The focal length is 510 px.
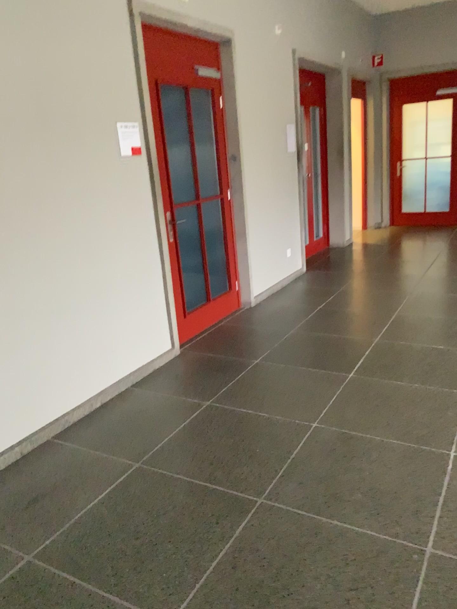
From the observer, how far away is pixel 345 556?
72.8 inches

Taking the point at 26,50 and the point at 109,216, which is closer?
the point at 26,50

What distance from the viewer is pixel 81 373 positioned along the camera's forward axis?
309 cm

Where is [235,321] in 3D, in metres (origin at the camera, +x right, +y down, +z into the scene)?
(0.07, 0.21, 4.53)

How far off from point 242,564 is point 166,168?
2745 mm

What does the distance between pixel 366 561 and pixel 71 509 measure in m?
1.25

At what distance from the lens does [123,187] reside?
3.34 m

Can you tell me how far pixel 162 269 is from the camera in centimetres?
374

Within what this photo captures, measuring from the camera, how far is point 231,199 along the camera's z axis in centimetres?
467

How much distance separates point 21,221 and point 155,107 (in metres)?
1.46

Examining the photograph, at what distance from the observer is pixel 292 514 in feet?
6.86

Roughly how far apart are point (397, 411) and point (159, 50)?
294cm

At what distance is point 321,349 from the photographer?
3730 millimetres

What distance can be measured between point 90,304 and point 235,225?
198 cm

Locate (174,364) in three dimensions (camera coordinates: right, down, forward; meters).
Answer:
(-0.39, 0.48, 3.70)

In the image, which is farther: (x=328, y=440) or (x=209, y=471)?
(x=328, y=440)

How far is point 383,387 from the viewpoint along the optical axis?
3096mm

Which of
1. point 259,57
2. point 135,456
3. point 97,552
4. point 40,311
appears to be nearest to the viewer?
point 97,552

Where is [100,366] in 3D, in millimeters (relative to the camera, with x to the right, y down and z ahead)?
(-814, 438, 3232)

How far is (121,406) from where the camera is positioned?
3.13 meters

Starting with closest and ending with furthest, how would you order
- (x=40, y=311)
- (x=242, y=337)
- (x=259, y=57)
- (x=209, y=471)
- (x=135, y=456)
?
(x=209, y=471) → (x=135, y=456) → (x=40, y=311) → (x=242, y=337) → (x=259, y=57)

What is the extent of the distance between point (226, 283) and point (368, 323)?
1358 mm
